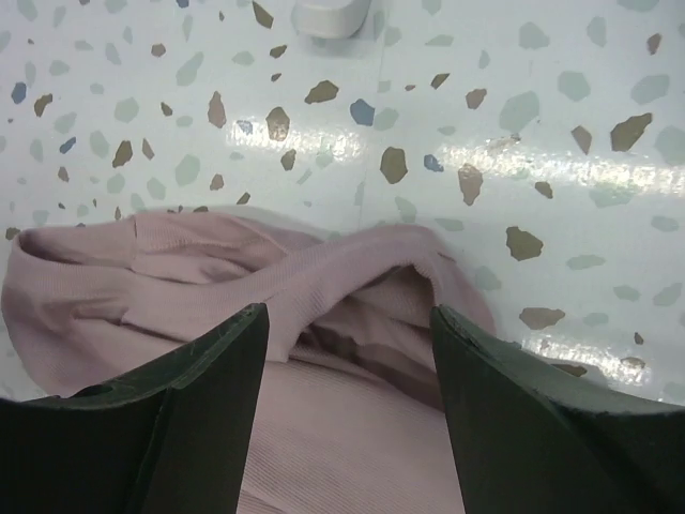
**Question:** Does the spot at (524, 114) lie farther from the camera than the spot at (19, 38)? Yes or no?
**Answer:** no

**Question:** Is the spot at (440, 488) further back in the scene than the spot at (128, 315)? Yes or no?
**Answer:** no

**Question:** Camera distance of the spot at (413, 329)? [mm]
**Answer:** 215 mm

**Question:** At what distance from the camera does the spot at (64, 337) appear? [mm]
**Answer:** 276 mm

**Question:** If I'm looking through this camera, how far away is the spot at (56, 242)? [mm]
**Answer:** 281 mm

